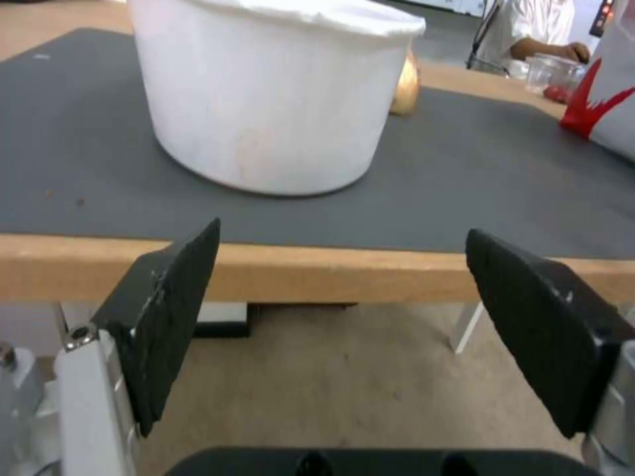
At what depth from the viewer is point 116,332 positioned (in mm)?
74

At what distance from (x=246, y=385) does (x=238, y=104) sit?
3.068ft

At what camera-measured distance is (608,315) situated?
81 millimetres

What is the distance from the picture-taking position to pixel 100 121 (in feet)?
0.889

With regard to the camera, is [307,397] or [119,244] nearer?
[119,244]

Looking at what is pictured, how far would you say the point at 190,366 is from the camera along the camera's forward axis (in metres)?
1.033

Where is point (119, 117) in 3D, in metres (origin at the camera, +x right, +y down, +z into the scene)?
(-0.175, -0.082, 0.283)

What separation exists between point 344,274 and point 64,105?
272mm

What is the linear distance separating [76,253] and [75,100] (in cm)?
17.5

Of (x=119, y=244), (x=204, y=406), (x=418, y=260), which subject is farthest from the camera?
(x=204, y=406)

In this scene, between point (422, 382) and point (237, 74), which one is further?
point (422, 382)

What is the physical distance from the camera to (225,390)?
3.263ft

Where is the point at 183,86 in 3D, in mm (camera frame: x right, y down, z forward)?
(-83, -72, 200)

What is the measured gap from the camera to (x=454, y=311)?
1.419 metres

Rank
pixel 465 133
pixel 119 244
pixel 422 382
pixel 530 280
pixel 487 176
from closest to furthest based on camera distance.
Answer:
pixel 530 280 → pixel 119 244 → pixel 487 176 → pixel 465 133 → pixel 422 382

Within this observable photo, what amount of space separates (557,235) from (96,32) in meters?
0.588

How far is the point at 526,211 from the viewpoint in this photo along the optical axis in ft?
0.981

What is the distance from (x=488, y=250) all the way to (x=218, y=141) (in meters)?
0.167

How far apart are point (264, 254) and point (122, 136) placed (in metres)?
0.156

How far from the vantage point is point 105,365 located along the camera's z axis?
0.068 metres

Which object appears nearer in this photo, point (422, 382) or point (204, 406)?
point (204, 406)

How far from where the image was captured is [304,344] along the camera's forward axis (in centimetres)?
116.0

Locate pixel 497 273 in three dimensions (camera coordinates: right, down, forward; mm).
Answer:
(62, 9, 110)
